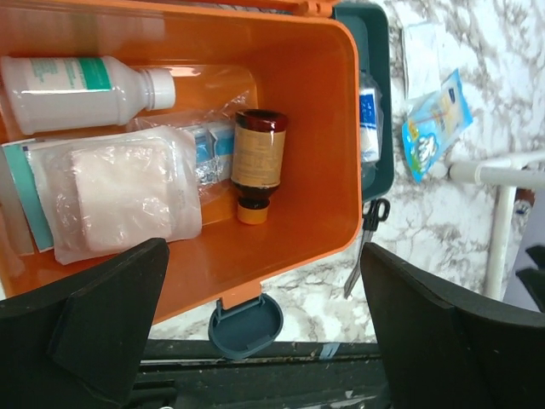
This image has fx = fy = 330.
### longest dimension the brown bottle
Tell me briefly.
Roughly 10.2 cm.

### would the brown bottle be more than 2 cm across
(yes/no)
Yes.

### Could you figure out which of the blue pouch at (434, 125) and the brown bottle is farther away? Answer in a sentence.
That's the blue pouch.

